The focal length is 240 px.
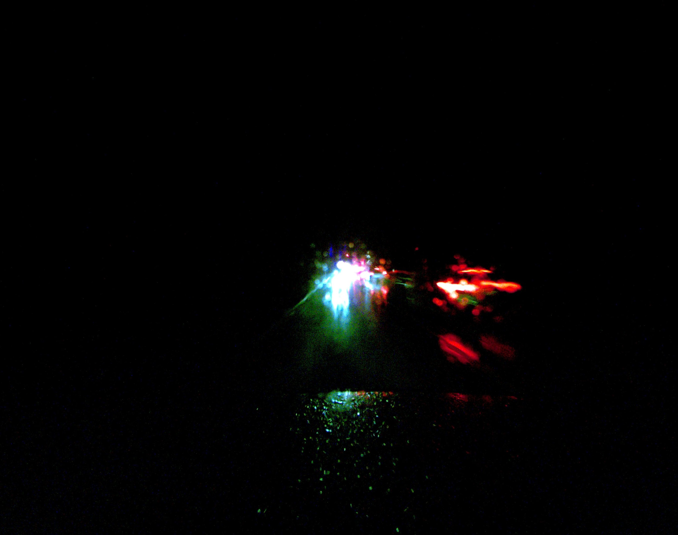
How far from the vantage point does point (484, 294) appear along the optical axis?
576 cm

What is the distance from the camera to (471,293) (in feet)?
19.9

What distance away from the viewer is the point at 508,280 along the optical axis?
227 inches

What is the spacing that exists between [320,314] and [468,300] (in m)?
4.68

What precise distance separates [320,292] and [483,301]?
447 inches

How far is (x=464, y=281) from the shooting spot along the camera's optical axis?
6042mm

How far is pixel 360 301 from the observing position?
1076 centimetres

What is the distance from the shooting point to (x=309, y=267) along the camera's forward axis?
3814cm

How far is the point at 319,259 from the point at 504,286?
50.9 meters

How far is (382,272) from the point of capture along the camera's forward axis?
891 inches

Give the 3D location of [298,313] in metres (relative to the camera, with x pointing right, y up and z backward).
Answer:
(-1.55, -1.61, -8.85)

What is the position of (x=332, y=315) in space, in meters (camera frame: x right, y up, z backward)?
(-0.25, -1.51, -7.94)

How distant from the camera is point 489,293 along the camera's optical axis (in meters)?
5.67

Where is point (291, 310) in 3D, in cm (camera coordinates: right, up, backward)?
(-187, -153, -901)

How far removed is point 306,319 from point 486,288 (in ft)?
16.8

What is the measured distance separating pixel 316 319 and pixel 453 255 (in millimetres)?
53562

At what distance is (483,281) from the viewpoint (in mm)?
6014
